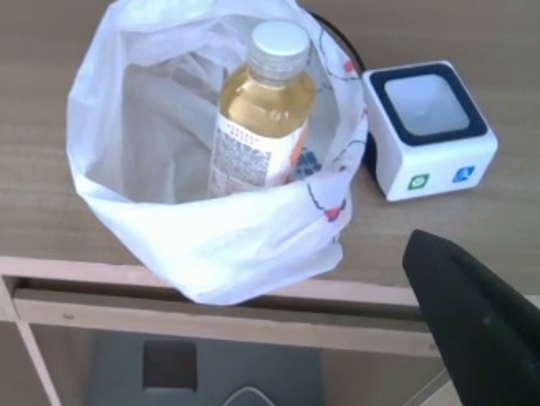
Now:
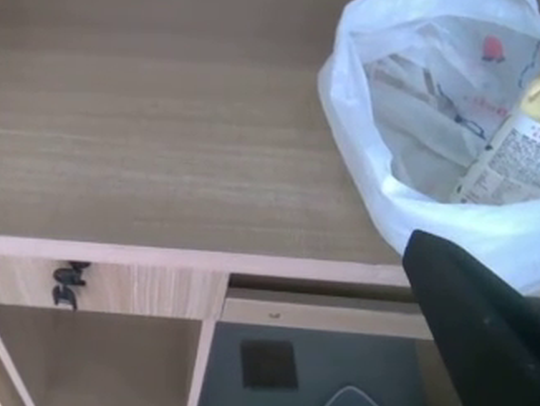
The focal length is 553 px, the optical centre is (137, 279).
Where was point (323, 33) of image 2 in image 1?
hidden
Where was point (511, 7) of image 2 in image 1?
[282, 6]
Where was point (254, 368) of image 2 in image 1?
[154, 371]
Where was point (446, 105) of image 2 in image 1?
hidden
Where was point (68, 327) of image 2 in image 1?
out of view
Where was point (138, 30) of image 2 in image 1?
out of view
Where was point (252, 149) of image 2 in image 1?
[30, 151]
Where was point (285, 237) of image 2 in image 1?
[35, 238]
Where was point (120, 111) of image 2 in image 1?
out of view
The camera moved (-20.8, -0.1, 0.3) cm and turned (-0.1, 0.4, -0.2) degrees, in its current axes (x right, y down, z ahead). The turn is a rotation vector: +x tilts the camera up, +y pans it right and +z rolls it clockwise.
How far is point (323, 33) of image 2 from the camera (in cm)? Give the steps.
In image 1: hidden, so can't triangulate
Depth by eye ≈ 61.4 cm
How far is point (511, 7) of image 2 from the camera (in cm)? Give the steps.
In image 1: (282, 6)
Lens distortion: too large to triangulate
Depth by eye ≈ 48.1 cm
